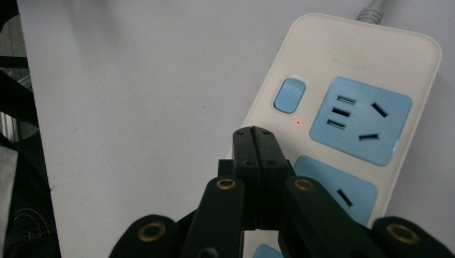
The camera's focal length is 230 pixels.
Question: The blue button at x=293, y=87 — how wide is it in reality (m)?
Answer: Approximately 0.011 metres.

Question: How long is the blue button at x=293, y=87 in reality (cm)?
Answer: Approximately 1.8 centimetres.

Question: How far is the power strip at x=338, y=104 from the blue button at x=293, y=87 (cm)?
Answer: Approximately 2.2 centimetres.

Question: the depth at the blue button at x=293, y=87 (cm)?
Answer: Approximately 11.6 centimetres.

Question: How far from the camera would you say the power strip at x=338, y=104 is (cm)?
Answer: Approximately 10.8 centimetres.

